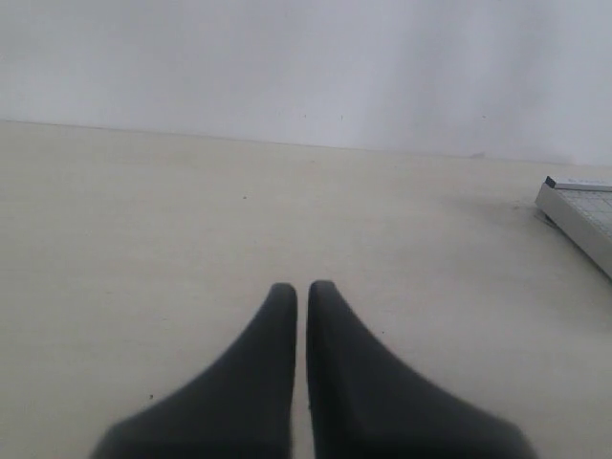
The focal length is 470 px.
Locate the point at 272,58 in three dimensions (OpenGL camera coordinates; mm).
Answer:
(-41, 192, -607)

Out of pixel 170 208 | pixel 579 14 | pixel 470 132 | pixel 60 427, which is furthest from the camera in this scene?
pixel 470 132

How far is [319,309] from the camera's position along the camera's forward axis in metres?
0.099

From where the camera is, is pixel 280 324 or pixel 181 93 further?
pixel 181 93

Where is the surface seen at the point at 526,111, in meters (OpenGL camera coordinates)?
(0.316, 0.138, -0.676)

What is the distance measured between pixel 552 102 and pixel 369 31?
0.287 metres

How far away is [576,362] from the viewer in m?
0.371

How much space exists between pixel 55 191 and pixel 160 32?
23.1 cm

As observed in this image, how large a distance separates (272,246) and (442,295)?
16.2 centimetres

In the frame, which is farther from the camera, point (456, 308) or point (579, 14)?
point (579, 14)

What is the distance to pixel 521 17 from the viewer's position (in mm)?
601

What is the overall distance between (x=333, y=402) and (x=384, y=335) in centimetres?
31.5

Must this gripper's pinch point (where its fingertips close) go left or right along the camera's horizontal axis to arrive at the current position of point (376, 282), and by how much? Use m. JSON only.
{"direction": "right", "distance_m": 0.064}

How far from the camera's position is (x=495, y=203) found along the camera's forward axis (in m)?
0.591

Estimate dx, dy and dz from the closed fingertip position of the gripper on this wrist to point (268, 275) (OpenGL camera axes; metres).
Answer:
(-0.033, -0.028, -0.294)

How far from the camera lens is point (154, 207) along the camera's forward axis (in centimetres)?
48.4

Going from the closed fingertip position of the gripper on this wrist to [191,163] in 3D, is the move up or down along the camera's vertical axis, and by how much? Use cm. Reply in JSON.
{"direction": "up", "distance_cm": 8.6}

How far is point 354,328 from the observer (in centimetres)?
9.1

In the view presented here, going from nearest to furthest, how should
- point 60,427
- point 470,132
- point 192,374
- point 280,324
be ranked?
point 280,324 → point 60,427 → point 192,374 → point 470,132

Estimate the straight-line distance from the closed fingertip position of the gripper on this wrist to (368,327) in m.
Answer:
0.267

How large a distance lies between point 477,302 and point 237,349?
381 millimetres

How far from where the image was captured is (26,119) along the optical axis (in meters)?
0.625

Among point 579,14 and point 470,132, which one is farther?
point 470,132

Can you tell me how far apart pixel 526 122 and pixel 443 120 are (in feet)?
0.405

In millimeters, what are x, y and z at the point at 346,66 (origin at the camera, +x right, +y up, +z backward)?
(56, 186, -620)

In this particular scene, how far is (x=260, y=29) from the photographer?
585 mm

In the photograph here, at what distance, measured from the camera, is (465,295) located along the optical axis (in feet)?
1.396
